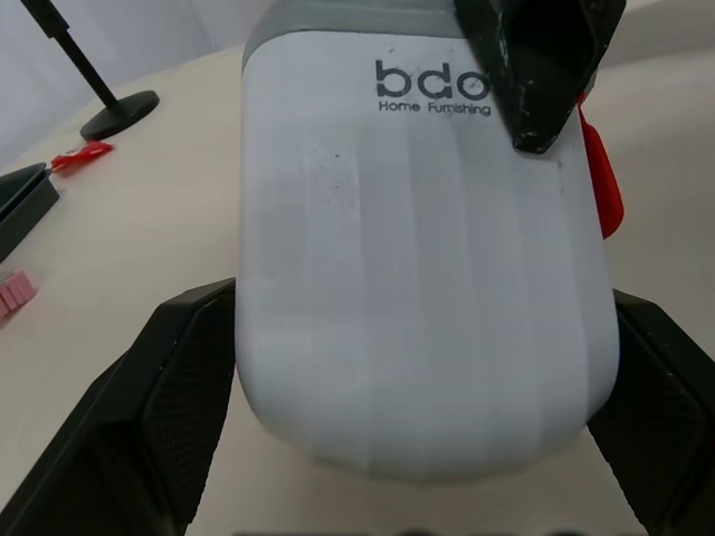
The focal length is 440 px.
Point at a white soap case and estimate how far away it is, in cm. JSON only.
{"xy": [425, 280], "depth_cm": 6.5}
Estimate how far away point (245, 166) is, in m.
0.08
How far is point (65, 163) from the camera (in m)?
0.44
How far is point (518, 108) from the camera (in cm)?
7.0
